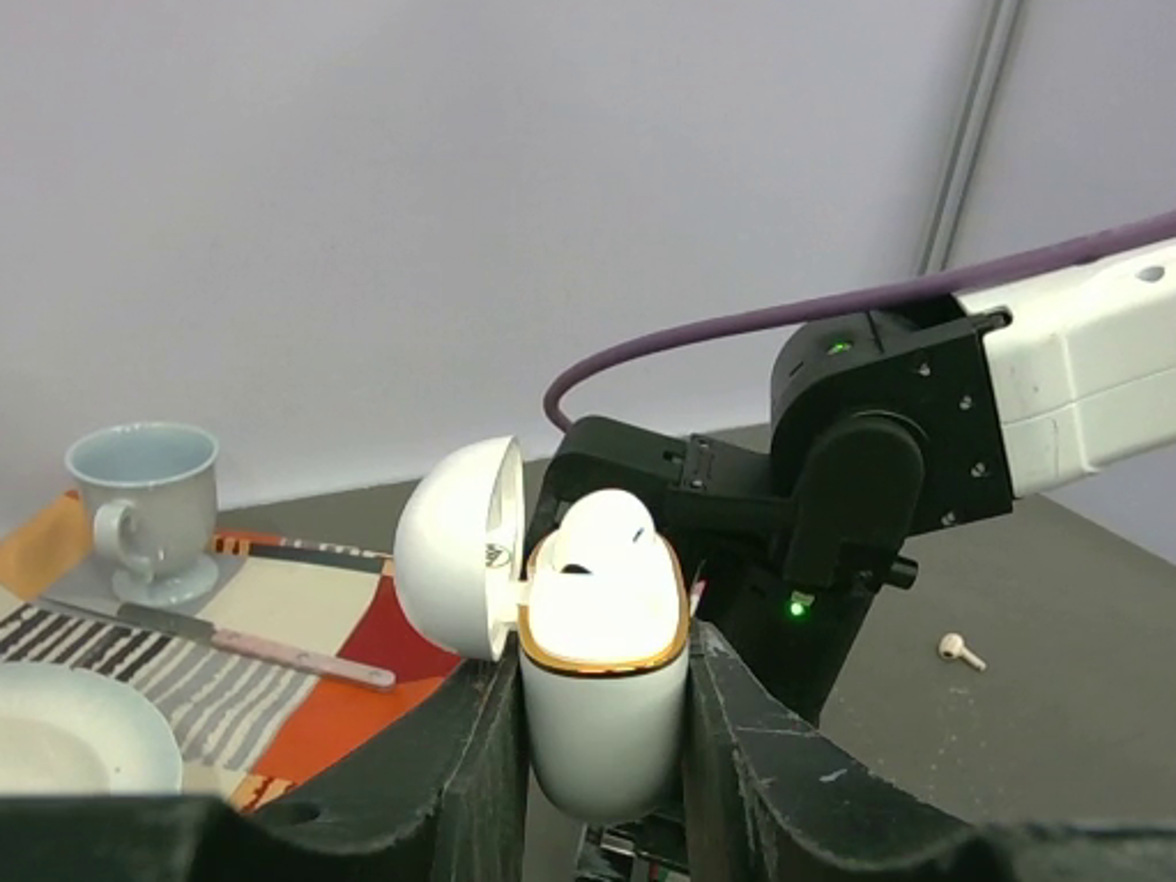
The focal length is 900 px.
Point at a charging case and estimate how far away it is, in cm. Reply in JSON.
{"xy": [601, 636], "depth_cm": 11.4}
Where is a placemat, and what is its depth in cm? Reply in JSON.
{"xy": [254, 724], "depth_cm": 48.4}
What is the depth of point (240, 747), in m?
0.469
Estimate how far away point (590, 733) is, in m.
0.112
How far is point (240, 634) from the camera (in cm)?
54.7
